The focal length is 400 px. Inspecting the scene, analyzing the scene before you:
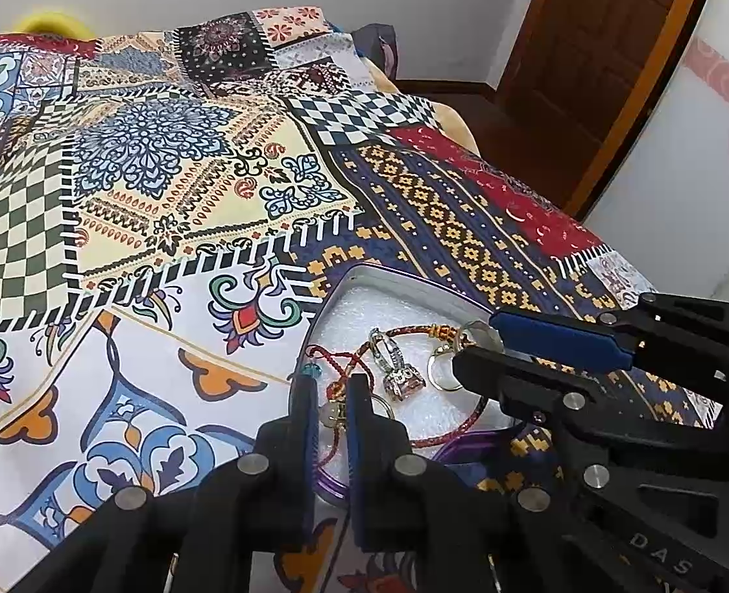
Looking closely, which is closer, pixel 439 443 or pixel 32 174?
pixel 439 443

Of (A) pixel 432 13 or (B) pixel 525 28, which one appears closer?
(A) pixel 432 13

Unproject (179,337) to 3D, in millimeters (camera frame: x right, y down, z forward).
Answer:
(-86, 20, 172)

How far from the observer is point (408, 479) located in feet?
0.25

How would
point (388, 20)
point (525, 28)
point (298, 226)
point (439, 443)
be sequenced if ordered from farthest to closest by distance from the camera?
point (525, 28) > point (388, 20) > point (298, 226) > point (439, 443)

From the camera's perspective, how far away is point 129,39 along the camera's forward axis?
480 mm

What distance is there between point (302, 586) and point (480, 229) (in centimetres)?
22.1

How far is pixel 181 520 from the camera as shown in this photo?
6.2 cm

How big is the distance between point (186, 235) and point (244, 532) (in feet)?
0.56

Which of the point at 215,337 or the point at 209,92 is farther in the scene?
the point at 209,92

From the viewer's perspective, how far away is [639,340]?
0.403 ft

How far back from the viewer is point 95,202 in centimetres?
19.5

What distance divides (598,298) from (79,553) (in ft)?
0.93

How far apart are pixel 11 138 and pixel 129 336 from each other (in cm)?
30.3

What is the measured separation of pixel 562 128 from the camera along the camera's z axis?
5.365 feet

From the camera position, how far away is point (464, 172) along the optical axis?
288mm

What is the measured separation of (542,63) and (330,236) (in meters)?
1.97

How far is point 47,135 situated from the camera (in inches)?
9.96

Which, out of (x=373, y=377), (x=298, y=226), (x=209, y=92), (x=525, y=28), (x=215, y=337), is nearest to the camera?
(x=373, y=377)

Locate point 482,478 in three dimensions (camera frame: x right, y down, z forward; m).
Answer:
(0.052, 0.078, 0.155)

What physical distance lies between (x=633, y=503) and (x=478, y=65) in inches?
88.56

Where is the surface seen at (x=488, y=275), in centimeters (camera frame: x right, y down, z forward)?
(7.3, -1.2, 22.6)

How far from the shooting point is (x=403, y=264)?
22.2 centimetres
